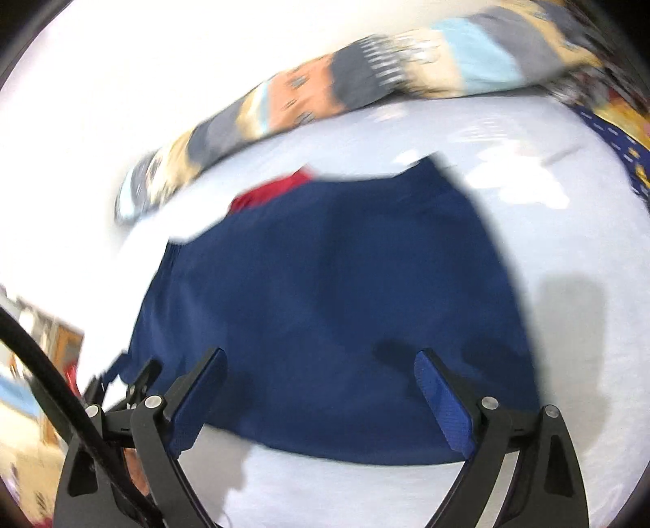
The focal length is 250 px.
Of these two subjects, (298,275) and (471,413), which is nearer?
(471,413)

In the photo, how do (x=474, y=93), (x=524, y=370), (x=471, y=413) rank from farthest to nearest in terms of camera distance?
1. (x=474, y=93)
2. (x=524, y=370)
3. (x=471, y=413)

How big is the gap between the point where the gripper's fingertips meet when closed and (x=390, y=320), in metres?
0.082

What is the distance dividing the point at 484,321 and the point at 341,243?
149 mm

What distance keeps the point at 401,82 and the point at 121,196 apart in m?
1.086

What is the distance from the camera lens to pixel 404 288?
0.198m

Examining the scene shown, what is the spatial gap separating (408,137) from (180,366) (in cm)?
46.0

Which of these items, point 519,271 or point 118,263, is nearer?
point 519,271

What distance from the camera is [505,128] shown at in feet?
0.802

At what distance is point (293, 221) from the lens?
0.276 meters

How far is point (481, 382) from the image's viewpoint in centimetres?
13.7

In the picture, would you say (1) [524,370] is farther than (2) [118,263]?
No

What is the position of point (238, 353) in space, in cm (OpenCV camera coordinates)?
(-8.3, 7.5, 23.6)

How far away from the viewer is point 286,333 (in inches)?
8.86

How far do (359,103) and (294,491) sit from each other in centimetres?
62.2

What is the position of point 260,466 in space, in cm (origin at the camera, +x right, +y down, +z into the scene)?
(-5.5, 17.1, 17.5)

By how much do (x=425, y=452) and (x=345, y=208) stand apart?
9.31 inches

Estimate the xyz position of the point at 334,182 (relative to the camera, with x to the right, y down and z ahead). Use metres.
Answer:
(0.016, -0.117, 0.287)

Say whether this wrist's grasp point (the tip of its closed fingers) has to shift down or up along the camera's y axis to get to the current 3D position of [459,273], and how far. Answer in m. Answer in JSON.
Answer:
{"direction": "up", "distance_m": 0.041}

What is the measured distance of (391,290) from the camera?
0.665ft

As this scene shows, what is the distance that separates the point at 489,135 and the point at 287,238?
321 millimetres

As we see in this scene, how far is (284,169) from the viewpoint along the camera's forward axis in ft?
1.383

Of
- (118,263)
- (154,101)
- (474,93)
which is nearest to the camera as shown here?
(474,93)

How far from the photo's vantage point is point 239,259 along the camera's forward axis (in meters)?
0.294

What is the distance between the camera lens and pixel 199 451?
20.5 cm

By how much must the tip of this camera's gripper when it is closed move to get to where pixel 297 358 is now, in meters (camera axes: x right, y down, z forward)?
(-0.021, 0.032, 0.078)

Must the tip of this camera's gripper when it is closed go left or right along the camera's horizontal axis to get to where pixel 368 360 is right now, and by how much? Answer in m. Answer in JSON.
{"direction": "right", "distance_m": 0.035}
